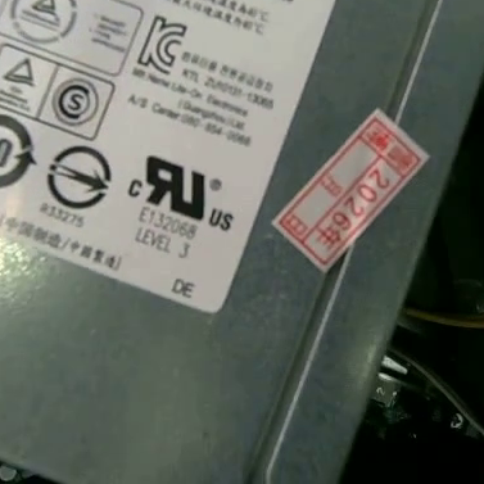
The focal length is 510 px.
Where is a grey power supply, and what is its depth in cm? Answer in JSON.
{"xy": [100, 356], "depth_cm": 4.7}
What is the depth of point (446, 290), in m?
0.20
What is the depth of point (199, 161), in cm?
4.8
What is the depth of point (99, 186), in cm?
4.8
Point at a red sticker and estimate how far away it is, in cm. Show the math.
Pixel: (349, 190)
Edge pixels: (298, 247), (403, 133)
Size in pixels = √((403 − 298)² + (247 − 133)²) = 155 px
True size ≈ 1.5 cm
Depth = focal length × true size ÷ size in pixels = 510 × 1.5 ÷ 155 = 4.9 cm
